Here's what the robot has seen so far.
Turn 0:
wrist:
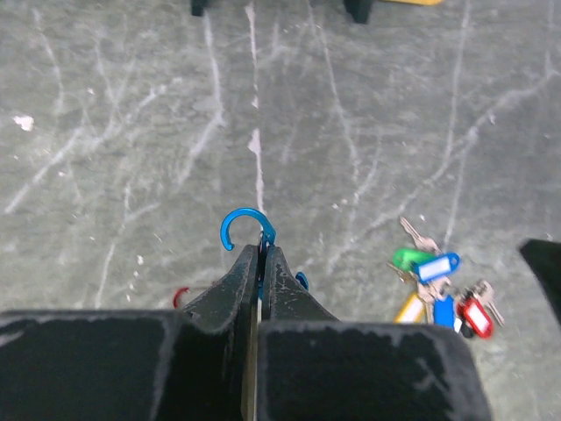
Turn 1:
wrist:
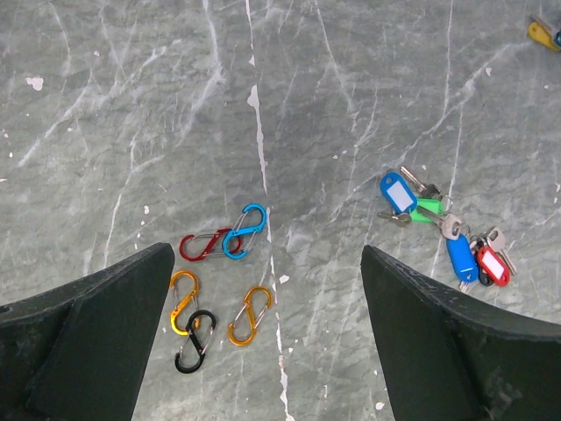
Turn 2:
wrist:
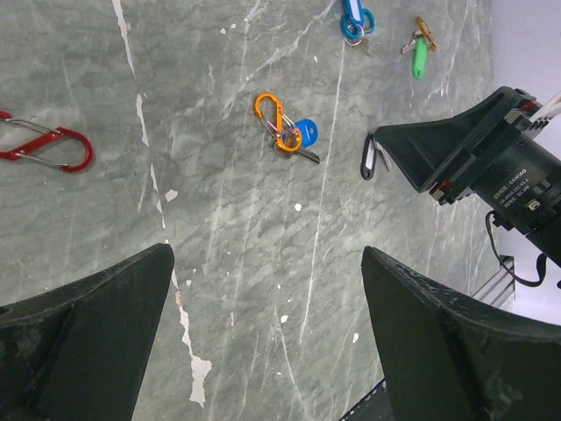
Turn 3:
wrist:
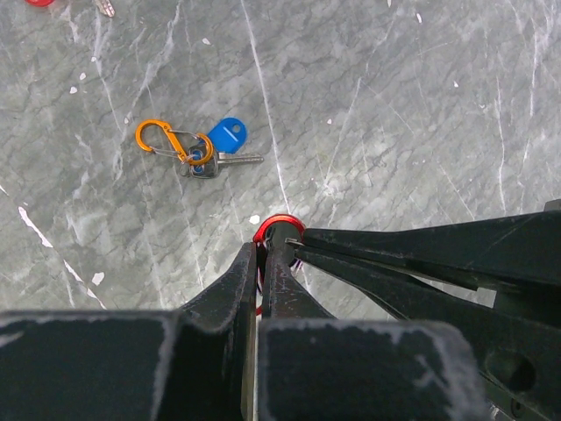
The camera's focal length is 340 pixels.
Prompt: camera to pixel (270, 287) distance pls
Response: 0.097 m

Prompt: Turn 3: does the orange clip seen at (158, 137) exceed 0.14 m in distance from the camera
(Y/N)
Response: Y

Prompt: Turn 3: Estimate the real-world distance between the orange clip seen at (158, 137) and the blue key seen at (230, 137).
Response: 0.049 m

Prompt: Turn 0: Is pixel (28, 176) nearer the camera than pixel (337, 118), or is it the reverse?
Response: pixel (28, 176)

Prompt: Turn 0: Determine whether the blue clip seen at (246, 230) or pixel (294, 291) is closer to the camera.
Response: pixel (294, 291)

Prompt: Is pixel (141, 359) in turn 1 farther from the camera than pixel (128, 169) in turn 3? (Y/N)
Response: N

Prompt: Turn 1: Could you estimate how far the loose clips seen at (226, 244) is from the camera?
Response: 0.281 m

